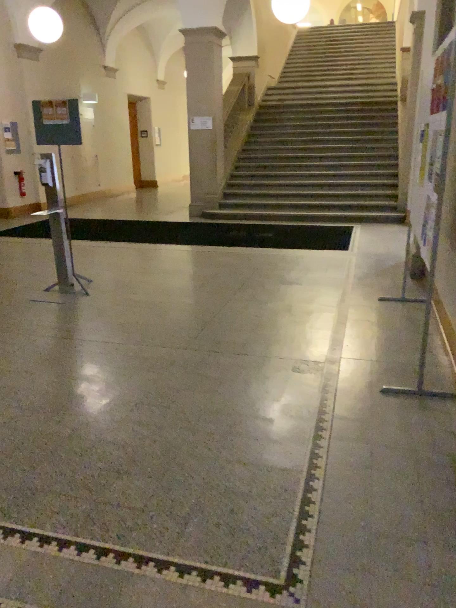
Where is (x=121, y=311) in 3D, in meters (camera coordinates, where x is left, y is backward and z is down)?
(0.93, -4.43, 0.12)

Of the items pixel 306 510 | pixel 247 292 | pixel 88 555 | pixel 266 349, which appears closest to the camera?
pixel 88 555

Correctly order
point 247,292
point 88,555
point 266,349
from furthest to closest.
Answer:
point 247,292, point 266,349, point 88,555

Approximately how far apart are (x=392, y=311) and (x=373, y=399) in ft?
5.23

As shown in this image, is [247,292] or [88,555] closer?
[88,555]

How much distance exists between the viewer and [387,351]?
3502 mm

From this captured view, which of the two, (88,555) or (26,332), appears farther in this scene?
(26,332)

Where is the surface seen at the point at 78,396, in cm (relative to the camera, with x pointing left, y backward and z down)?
(88, -297, 59)

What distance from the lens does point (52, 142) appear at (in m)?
4.77

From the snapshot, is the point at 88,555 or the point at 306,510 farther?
the point at 306,510

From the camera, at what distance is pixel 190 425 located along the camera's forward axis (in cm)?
267

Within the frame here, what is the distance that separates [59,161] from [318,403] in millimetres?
3467

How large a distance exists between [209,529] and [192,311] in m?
2.59

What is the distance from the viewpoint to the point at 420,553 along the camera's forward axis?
1812mm

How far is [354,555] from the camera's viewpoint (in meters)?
1.81

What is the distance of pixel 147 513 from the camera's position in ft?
6.68

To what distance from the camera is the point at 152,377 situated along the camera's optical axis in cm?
321

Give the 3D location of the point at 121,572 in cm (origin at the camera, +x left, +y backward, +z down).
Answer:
(37, -175, 96)

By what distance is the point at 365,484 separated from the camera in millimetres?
2176

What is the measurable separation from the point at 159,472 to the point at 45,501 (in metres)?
0.49

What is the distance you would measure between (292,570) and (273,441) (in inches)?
30.9

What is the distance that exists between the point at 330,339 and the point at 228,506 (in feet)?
6.23

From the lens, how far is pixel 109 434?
2584 mm
